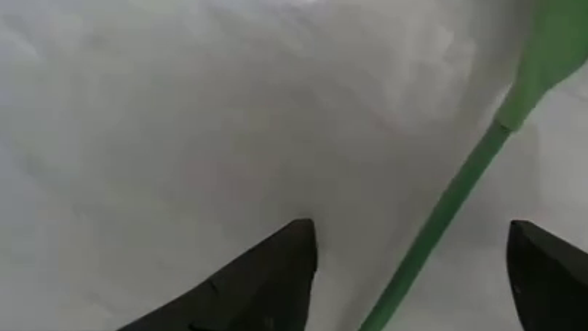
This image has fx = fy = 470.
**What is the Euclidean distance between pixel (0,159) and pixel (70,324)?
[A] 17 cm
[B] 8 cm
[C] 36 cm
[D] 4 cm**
[D]

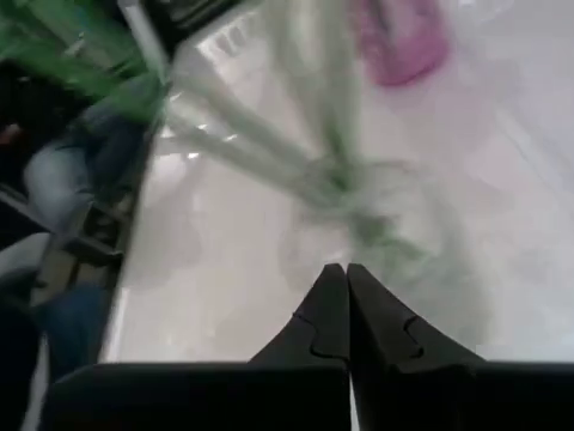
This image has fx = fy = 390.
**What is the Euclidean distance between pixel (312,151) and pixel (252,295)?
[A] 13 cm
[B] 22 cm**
[A]

